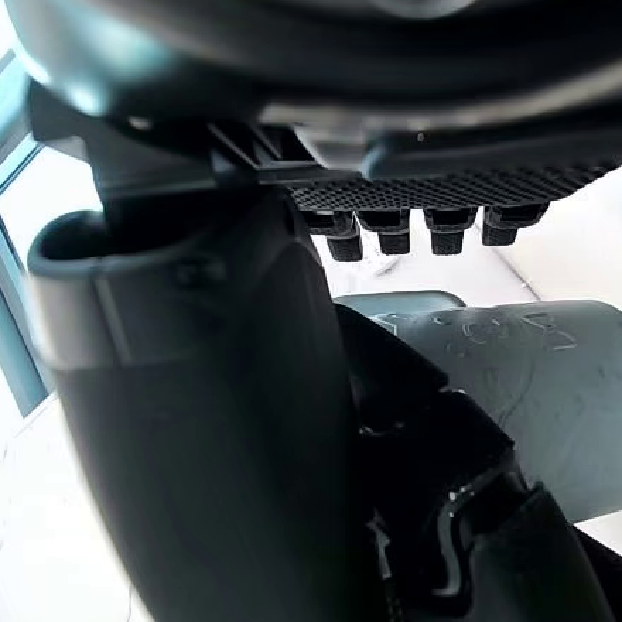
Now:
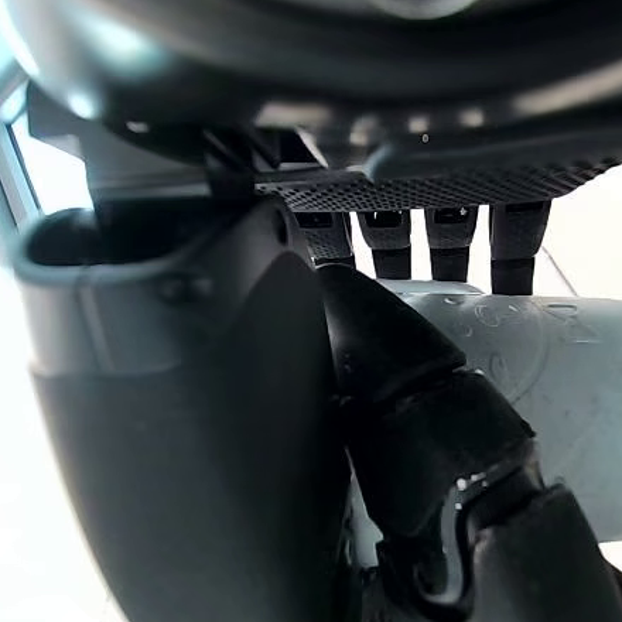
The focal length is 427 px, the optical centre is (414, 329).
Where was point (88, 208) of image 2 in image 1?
on the gripper
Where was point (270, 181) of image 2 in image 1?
on the gripper
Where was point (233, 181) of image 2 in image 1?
on the gripper
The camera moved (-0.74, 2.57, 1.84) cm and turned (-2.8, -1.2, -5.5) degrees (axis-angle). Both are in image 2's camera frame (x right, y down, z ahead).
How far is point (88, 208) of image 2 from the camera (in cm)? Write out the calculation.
In image 1: it moves with the camera, so can't triangulate
Depth ≈ 4.7 cm
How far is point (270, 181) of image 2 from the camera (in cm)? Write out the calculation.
In image 1: it moves with the camera, so can't triangulate
Depth ≈ 7.2 cm
